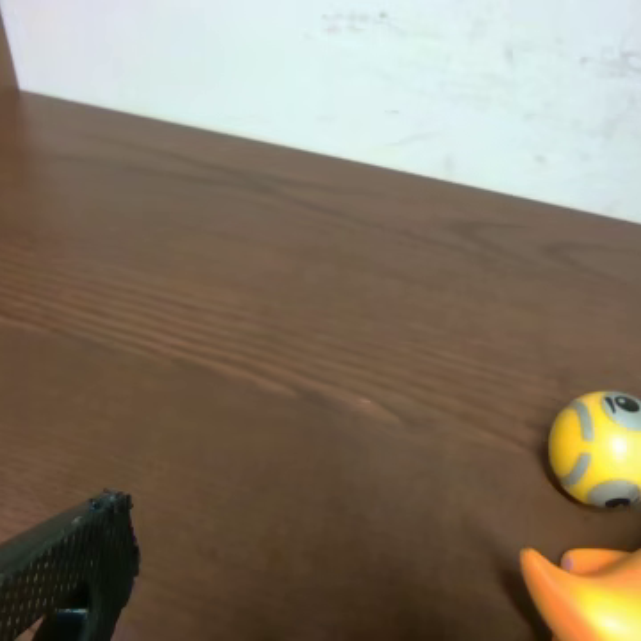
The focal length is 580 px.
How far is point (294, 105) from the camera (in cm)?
61.2
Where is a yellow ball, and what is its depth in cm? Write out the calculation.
Pixel: (606, 435)
Endpoints: (608, 392), (608, 506)
Span in the image = 506 - 392 = 114 px
Actual span ~ 5.5 cm
Distance = focal length * actual span / span in the image = 580 * 5.5 / 114 = 28.0 cm
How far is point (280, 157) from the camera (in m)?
0.612
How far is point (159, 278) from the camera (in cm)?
41.0
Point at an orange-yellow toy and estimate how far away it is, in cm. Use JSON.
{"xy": [618, 595], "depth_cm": 20.2}
